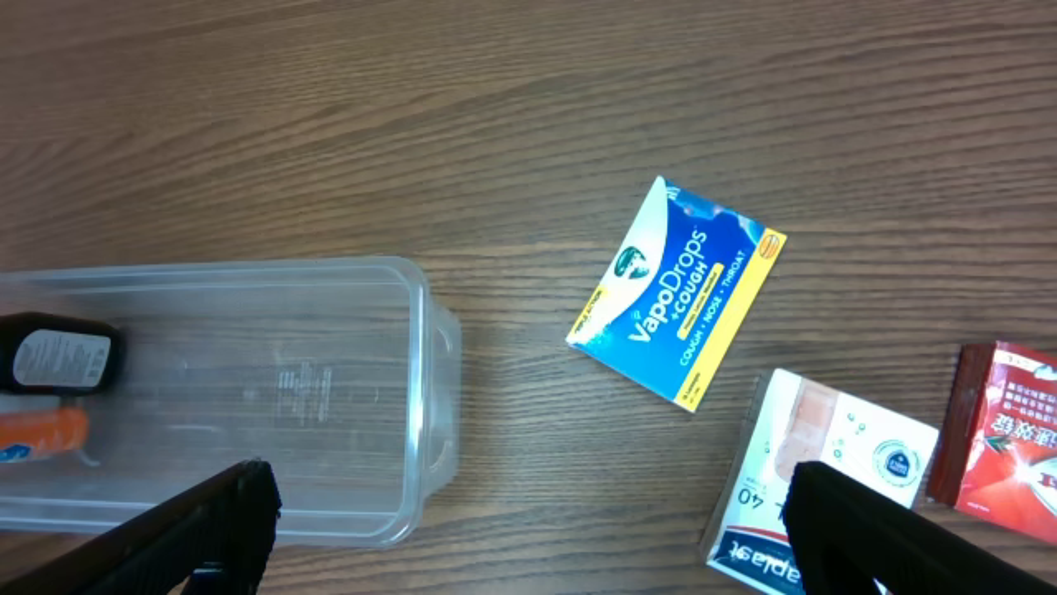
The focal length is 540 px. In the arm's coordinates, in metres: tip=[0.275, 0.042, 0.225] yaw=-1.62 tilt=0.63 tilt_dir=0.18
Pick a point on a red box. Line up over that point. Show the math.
Red box: pixel (993, 478)
Going straight down, the gripper lands at: (587, 424)
Offset right in the image ≈ 0.197 m
Offset up in the image ≈ -0.021 m
Image right, in the arm's axes = (cos(yaw), sin(yaw)) = (cos(-1.62), sin(-1.62)) = (-0.049, -0.999)
Image up, in the arm's axes = (-sin(yaw), cos(yaw)) = (0.999, -0.049)
Move = offset right × image right + offset up × image up = 0.197 × (-0.049, -0.999) + (-0.021) × (0.999, -0.049) = (-0.031, -0.196) m
New position = tip + move = (0.275, 0.042) + (-0.031, -0.196) = (0.244, -0.154) m
Distance to move = √((-0.031)² + (-0.196)²) = 0.198 m
Already lined up (within 0.02 m)? 0.198 ≥ 0.02, so no
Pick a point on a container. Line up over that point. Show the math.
Container: pixel (294, 354)
Going straight down, the gripper lands at: (587, 424)
Offset right in the image ≈ -0.199 m
Offset up in the image ≈ 0.042 m
Image right, in the arm's axes = (cos(yaw), sin(yaw)) = (cos(-1.62), sin(-1.62)) = (-0.049, -0.999)
Image up, in the arm's axes = (-sin(yaw), cos(yaw)) = (0.999, -0.049)
Move = offset right × image right + offset up × image up = -0.199 × (-0.049, -0.999) + 0.042 × (0.999, -0.049) = (0.052, 0.197) m
New position = tip + move = (0.275, 0.042) + (0.052, 0.197) = (0.327, 0.239) m
Distance to move = √(0.052² + 0.197²) = 0.204 m
Already lined up (within 0.02 m)? 0.204 ≥ 0.02, so no
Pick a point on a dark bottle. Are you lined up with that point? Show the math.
Dark bottle: pixel (60, 352)
Going straight down, the gripper lands at: (587, 424)
Offset right in the image ≈ -0.339 m
Offset up in the image ≈ 0.039 m
Image right, in the arm's axes = (cos(yaw), sin(yaw)) = (cos(-1.62), sin(-1.62)) = (-0.049, -0.999)
Image up, in the arm's axes = (-sin(yaw), cos(yaw)) = (0.999, -0.049)
Move = offset right × image right + offset up × image up = -0.339 × (-0.049, -0.999) + 0.039 × (0.999, -0.049) = (0.056, 0.337) m
New position = tip + move = (0.275, 0.042) + (0.056, 0.337) = (0.331, 0.379) m
Distance to move = √(0.056² + 0.337²) = 0.342 m
Lined up (within 0.02 m)? 0.342 ≥ 0.02, so no
